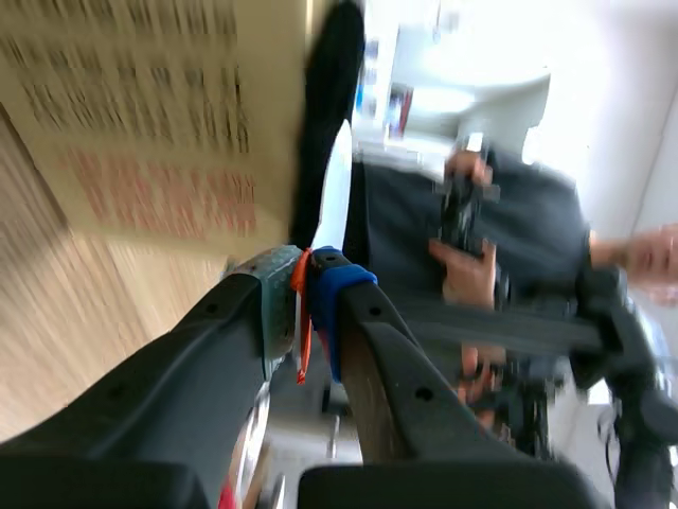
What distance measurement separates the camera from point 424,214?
2.946ft

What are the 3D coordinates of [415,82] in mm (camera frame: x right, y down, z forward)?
(465, -1123, 2729)

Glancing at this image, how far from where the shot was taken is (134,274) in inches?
9.78

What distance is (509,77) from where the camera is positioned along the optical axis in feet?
8.492

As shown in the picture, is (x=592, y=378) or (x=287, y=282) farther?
(x=592, y=378)

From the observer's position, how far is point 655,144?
7.944 feet

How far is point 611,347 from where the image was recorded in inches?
30.93

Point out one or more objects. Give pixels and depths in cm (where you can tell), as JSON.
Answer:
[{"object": "white disc", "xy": [337, 191]}, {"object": "thin orange handle", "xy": [305, 318], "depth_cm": 11.6}, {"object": "black fur", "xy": [329, 118], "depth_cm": 12.2}]

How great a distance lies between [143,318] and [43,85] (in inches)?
6.97

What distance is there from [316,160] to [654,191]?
2.938 m

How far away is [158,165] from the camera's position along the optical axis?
0.145 m

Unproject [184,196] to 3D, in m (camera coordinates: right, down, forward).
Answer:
(-0.060, -0.021, 0.155)

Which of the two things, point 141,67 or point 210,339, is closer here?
point 210,339

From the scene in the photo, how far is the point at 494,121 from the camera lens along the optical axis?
2854 millimetres

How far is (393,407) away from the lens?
6.2cm

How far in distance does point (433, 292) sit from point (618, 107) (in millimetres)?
2276

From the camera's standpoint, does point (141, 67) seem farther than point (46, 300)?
No

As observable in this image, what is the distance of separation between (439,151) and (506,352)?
2.023 meters
